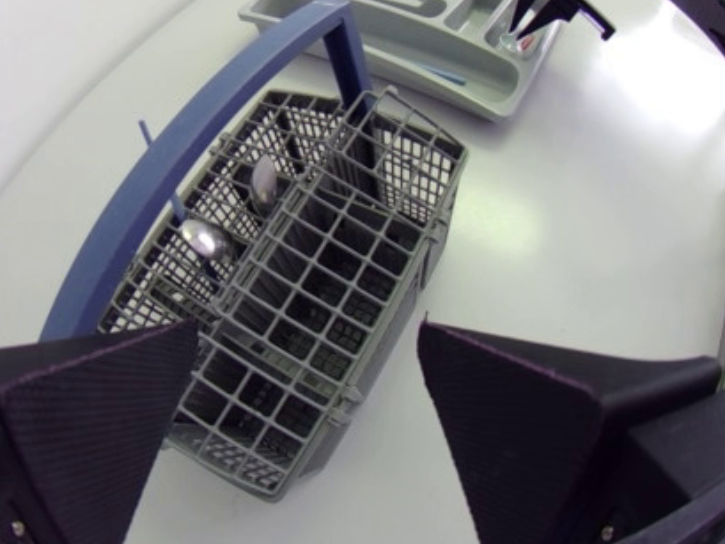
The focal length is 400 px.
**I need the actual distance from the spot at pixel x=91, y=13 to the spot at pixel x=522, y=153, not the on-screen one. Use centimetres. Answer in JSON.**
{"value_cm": 63.5}

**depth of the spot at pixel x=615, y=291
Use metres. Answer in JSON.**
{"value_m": 0.300}

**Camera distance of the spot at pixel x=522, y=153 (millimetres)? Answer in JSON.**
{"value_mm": 360}

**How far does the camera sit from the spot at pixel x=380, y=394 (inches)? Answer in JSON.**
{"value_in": 11.4}

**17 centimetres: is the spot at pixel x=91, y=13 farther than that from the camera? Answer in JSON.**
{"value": true}

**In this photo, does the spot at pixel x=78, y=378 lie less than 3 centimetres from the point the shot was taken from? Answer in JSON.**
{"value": false}

